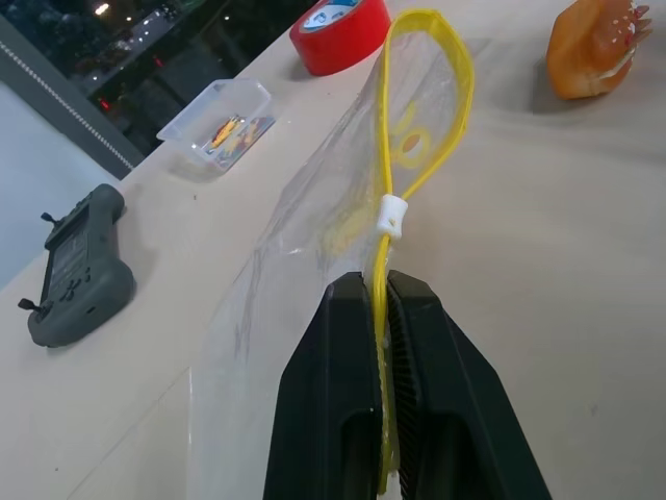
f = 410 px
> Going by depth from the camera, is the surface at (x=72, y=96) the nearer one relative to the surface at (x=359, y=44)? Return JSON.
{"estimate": false}
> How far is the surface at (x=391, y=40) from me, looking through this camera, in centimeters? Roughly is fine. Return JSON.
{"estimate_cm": 14}
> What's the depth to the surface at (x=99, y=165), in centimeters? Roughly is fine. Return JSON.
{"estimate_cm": 72}
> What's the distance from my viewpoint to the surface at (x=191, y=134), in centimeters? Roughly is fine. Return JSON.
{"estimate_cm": 50}
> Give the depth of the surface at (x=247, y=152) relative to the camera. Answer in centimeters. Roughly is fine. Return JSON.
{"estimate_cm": 42}
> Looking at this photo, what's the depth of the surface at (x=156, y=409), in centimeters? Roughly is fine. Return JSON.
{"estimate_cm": 25}
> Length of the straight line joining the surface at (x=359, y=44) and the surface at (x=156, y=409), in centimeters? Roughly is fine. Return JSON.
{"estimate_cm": 38}
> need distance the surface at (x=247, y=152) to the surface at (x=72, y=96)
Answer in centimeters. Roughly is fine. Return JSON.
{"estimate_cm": 45}
